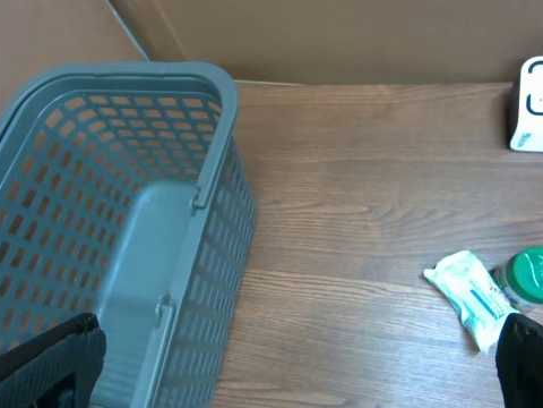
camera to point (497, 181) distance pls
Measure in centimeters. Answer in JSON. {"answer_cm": 56.3}
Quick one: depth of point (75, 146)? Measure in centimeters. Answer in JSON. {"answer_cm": 53.3}
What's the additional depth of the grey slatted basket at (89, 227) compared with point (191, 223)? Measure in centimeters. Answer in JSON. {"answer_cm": 24.1}
